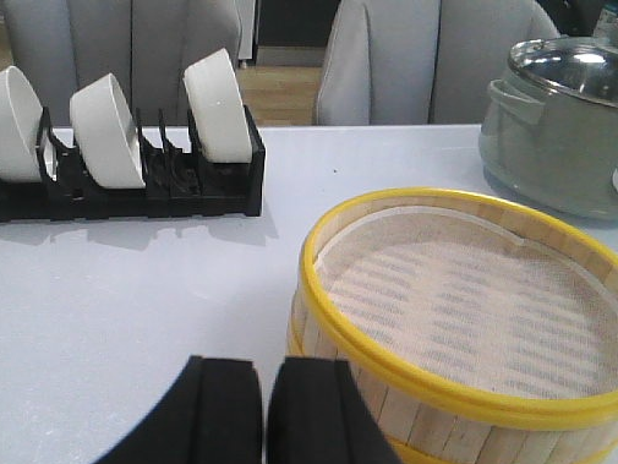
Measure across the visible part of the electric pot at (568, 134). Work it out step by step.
Real span ≈ 21.0 cm
Edge pixels: (568, 38), (568, 211)
Apparent span = 211 - 38 = 173 px
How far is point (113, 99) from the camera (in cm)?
56.3
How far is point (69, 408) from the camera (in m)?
0.424
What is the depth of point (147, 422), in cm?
8.7
